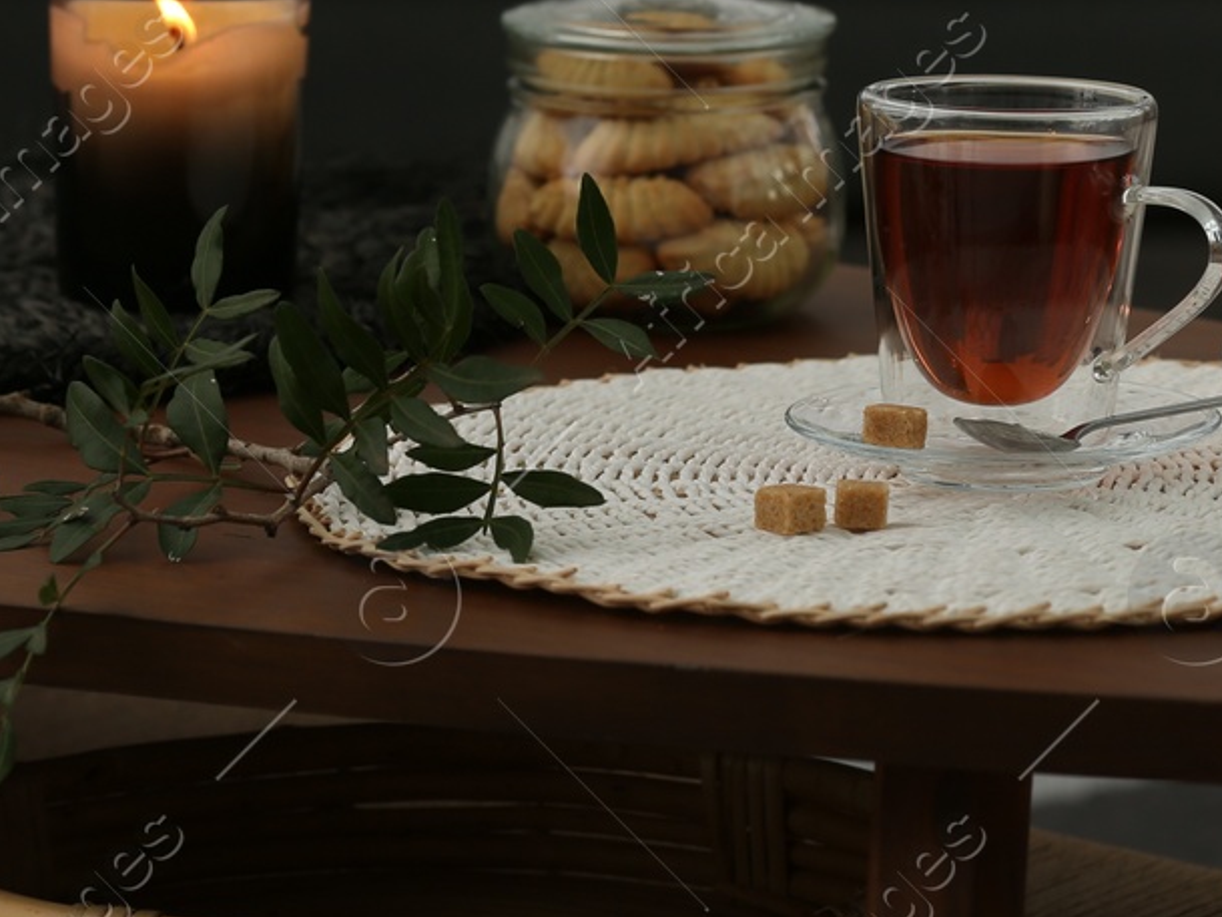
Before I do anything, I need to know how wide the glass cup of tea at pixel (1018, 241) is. roughly 0.3 ft
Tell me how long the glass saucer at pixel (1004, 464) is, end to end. roughly 0.4 ft
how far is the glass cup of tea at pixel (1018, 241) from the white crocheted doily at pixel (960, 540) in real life roughly 0.4 ft
